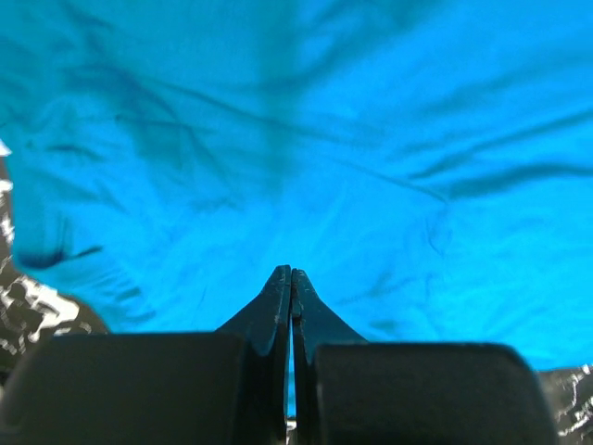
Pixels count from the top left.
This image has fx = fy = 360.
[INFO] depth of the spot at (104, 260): 7.6 inches
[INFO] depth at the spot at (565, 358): 11.1 inches
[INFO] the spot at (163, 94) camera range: 5.7 inches
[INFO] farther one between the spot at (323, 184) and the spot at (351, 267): the spot at (351, 267)
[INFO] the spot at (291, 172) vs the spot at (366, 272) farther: the spot at (366, 272)
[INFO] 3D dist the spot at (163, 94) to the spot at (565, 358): 13.3 inches
